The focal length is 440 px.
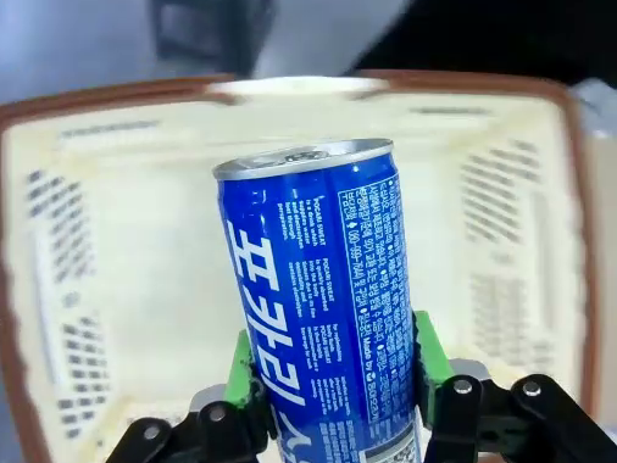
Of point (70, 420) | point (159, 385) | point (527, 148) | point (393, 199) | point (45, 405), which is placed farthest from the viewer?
point (159, 385)

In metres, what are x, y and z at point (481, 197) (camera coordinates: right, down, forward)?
(0.163, -0.032, 0.397)

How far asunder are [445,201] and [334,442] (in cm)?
38.0

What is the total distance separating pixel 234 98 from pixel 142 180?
0.21m

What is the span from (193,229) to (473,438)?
36.8 centimetres

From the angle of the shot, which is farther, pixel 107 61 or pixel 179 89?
pixel 107 61

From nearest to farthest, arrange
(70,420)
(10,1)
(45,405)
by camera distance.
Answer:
(45,405) → (70,420) → (10,1)

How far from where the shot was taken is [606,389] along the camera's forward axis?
0.49 meters

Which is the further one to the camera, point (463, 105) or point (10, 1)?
point (10, 1)

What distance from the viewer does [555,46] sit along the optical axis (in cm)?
51.1

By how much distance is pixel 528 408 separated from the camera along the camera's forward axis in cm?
9.5

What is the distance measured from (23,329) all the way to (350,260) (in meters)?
0.22

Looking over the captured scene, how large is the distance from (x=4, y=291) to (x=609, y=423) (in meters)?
0.71

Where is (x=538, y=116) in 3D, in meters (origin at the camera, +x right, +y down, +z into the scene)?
(0.168, -0.085, 0.286)

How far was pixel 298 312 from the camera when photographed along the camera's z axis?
11.0cm

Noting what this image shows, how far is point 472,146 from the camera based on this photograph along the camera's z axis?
39.9 cm

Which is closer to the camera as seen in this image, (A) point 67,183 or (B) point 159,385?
(A) point 67,183

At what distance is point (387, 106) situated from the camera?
28.3 cm

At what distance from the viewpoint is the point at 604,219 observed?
494mm

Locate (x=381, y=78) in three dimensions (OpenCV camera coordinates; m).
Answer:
(0.043, -0.090, 0.248)

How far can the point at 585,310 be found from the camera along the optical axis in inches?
10.31

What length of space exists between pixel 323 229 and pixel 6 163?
0.737 ft

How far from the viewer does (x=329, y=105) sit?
0.27m
